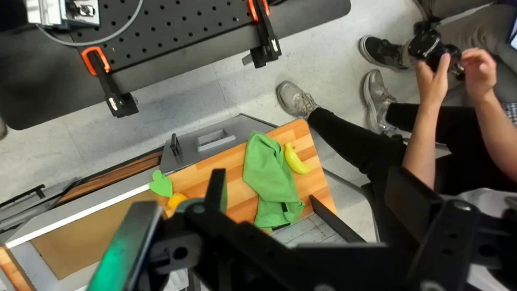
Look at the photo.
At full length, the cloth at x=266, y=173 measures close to 25.1 cm.
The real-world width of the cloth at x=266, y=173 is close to 10.9 cm.
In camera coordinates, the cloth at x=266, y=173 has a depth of 71.6 cm.
